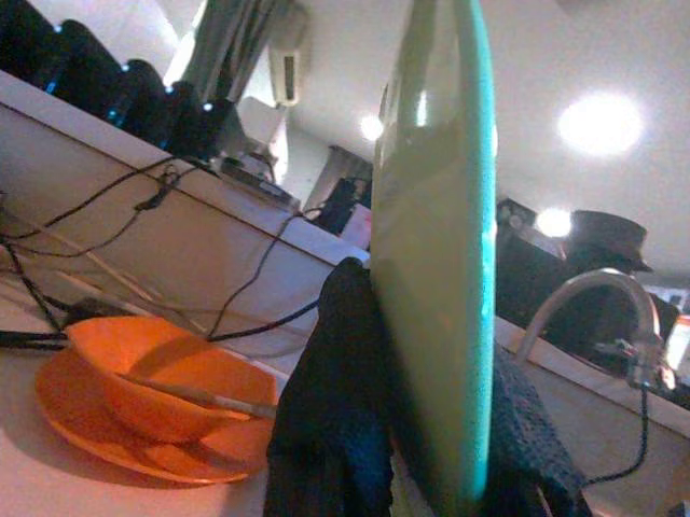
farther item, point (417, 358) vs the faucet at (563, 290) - The faucet at (563, 290)
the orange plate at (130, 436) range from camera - 13 inches
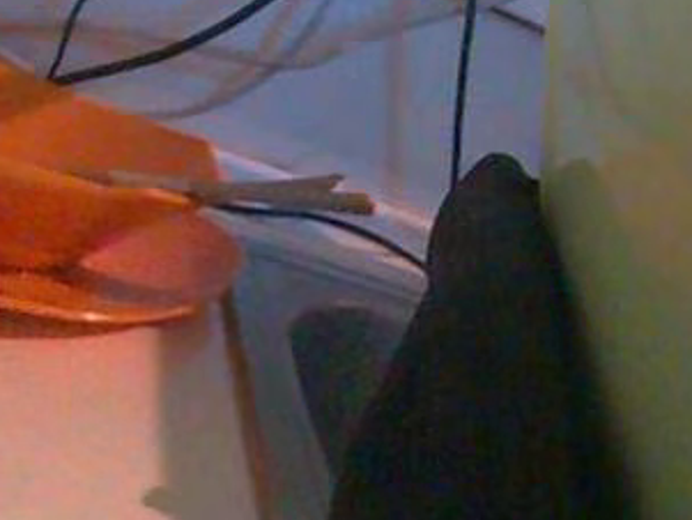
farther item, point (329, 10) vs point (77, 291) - Point (329, 10)
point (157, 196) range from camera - 15 inches
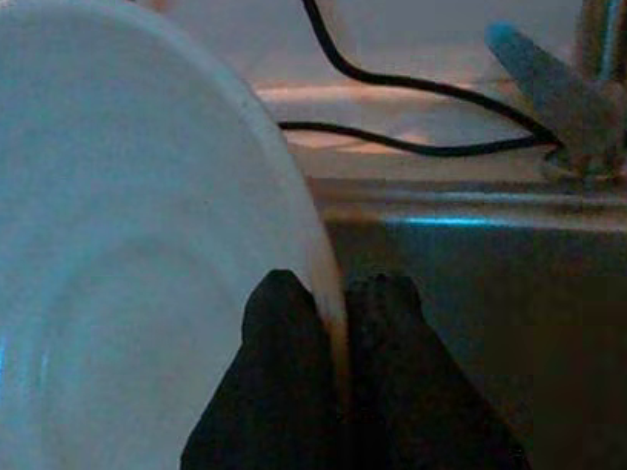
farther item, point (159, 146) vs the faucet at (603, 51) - The faucet at (603, 51)
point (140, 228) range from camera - 6 inches
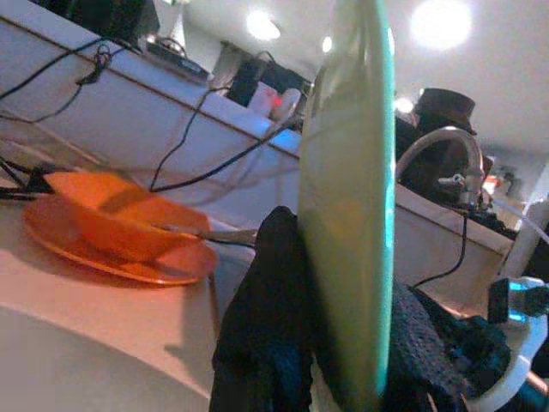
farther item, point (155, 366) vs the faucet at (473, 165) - The faucet at (473, 165)
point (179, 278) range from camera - 15 inches
